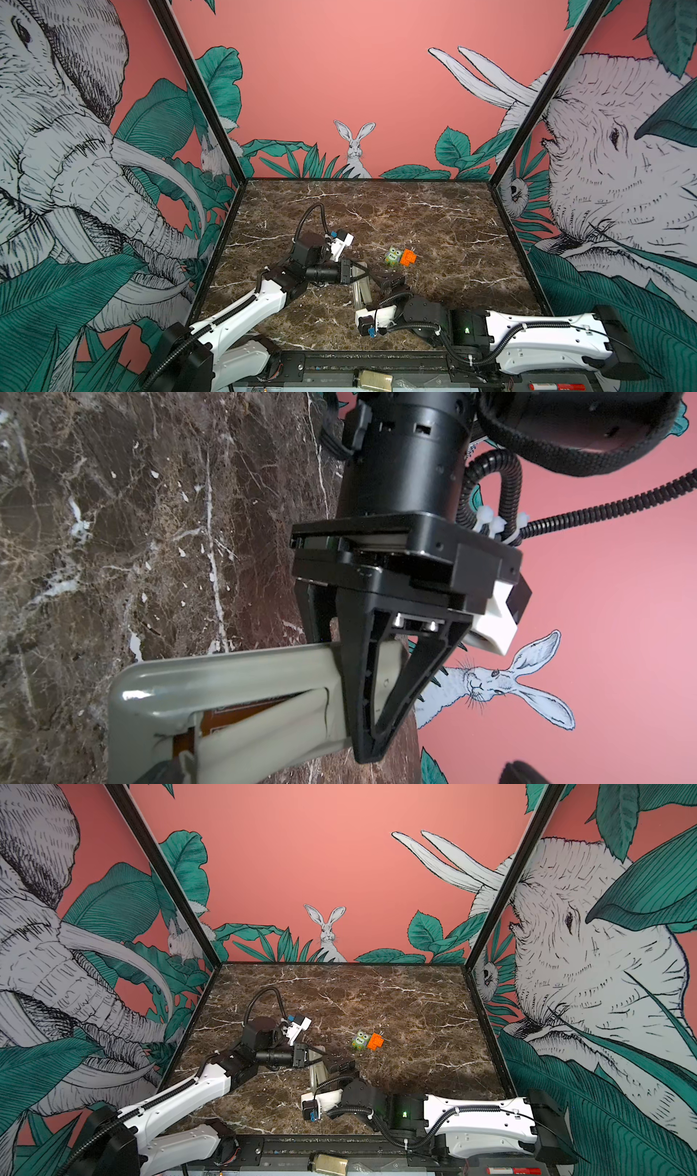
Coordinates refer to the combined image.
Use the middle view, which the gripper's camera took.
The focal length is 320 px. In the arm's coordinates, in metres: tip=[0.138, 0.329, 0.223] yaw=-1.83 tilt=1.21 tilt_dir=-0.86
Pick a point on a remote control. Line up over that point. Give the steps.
Remote control: pixel (231, 689)
Spot straight below the gripper: (242, 774)
Offset right in the picture: about -0.010 m
Offset up in the picture: about 0.025 m
Picture right, in the arm's axes = (cos(yaw), sin(yaw)) = (cos(-1.83), sin(-1.83)) = (-0.256, -0.967)
Picture up, in the arm's axes = (-sin(yaw), cos(yaw)) = (0.967, -0.256)
Move = offset right * picture right + offset up * picture up = -0.010 * (-0.256, -0.967) + 0.025 * (0.967, -0.256) = (0.027, 0.003) m
New position = tip + move = (0.138, 0.329) + (0.027, 0.003) = (0.165, 0.332) m
Distance to move = sqrt(0.027^2 + 0.003^2) = 0.027 m
Lined up before moving (within 0.02 m)? 0.027 >= 0.02, so no
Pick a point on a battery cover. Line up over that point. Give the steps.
Battery cover: pixel (262, 744)
Spot straight below the gripper: (242, 774)
Offset right in the picture: about 0.005 m
Offset up in the picture: about 0.009 m
Picture right, in the arm's axes = (cos(yaw), sin(yaw)) = (cos(-1.83), sin(-1.83)) = (-0.256, -0.967)
Picture up, in the arm's axes = (-sin(yaw), cos(yaw)) = (0.967, -0.256)
Move = offset right * picture right + offset up * picture up = 0.005 * (-0.256, -0.967) + 0.009 * (0.967, -0.256) = (0.007, -0.007) m
New position = tip + move = (0.138, 0.329) + (0.007, -0.007) = (0.145, 0.322) m
Distance to move = sqrt(0.007^2 + (-0.007)^2) = 0.010 m
Lined up before moving (within 0.02 m)? 0.010 < 0.02, so yes
